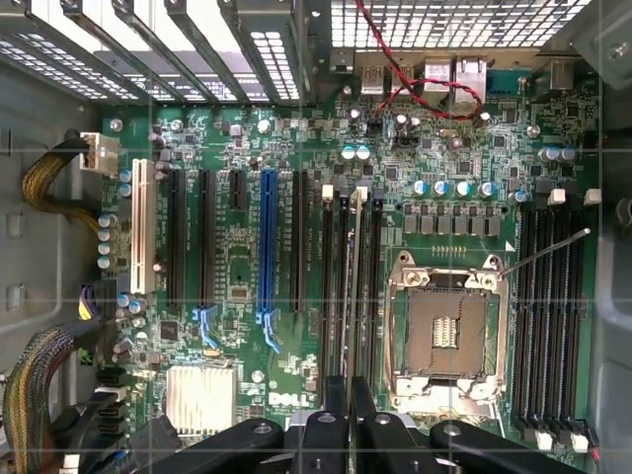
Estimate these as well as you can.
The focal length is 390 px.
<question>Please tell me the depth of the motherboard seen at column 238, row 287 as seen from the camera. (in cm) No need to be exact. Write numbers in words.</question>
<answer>Twenty-six centimetres.</answer>
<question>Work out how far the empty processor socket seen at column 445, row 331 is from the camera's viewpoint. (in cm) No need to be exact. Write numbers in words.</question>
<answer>Twenty-five centimetres.</answer>
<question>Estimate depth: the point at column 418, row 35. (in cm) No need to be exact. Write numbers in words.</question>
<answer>Twenty centimetres.</answer>
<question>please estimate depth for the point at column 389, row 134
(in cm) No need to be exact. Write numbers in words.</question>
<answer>Twenty-five centimetres.</answer>
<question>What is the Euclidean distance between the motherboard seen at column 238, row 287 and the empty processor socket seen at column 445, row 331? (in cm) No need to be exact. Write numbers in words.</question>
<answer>Fourteen centimetres.</answer>
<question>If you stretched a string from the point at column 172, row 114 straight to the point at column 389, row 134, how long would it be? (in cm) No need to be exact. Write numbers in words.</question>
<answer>Fourteen centimetres.</answer>
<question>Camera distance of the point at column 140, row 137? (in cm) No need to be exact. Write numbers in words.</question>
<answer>Twenty-six centimetres.</answer>
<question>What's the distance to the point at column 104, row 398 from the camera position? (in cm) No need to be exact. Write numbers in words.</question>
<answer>Twenty-five centimetres.</answer>
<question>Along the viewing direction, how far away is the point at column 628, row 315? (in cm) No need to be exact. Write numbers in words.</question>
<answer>Twenty-two centimetres.</answer>
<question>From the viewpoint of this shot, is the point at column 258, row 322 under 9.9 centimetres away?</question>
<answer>No.</answer>
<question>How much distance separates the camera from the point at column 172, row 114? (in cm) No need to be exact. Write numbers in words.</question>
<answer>Twenty-six centimetres.</answer>
